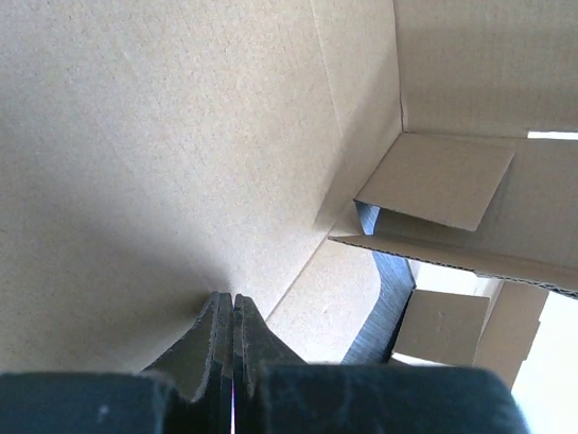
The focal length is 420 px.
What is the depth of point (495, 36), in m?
0.174
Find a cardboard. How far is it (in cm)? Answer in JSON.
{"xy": [435, 178], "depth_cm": 20.4}
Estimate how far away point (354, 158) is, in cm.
19.7
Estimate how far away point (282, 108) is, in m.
0.147
